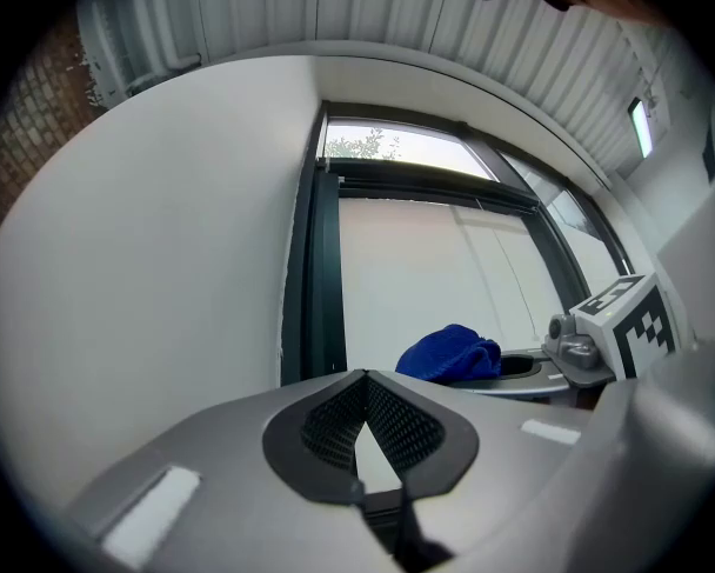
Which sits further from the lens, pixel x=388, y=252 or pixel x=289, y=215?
pixel x=388, y=252

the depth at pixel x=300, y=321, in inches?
~10.1 inches

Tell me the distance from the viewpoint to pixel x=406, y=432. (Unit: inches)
~2.7 inches

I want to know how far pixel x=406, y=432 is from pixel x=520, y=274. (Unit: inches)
~25.5 inches

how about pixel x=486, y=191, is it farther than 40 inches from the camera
no

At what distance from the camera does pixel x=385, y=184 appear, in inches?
~17.8 inches

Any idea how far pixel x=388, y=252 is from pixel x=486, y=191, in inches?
~16.8 inches

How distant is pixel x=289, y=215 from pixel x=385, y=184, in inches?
~11.1 inches

